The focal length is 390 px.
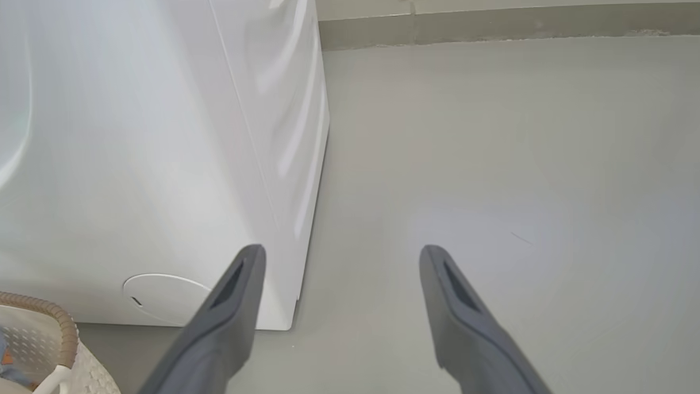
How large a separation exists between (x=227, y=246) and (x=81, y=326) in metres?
0.282

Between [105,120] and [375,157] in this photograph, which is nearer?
[105,120]

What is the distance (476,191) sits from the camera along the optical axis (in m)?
0.570

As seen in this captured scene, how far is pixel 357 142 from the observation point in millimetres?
673

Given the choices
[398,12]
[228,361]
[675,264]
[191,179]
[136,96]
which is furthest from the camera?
[398,12]

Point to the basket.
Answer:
(59,352)

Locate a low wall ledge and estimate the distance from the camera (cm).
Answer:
(536, 12), 88.1 cm

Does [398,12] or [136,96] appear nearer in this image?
[136,96]

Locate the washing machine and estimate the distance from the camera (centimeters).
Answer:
[101, 107], 21.1 centimeters

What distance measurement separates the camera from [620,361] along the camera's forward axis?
387mm

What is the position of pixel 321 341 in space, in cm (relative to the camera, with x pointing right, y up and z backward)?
(-3.1, -15.4, -42.0)

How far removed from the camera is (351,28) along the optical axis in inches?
36.05

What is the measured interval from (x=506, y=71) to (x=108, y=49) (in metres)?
0.784

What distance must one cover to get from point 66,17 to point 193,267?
210 millimetres

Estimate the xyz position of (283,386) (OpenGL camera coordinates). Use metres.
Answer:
(-0.067, -0.189, -0.388)

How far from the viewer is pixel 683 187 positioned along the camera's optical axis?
1.787ft

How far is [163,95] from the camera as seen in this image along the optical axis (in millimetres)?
203

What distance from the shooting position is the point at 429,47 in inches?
35.67

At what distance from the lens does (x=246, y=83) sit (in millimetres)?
265

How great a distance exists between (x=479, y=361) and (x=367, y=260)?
0.425m
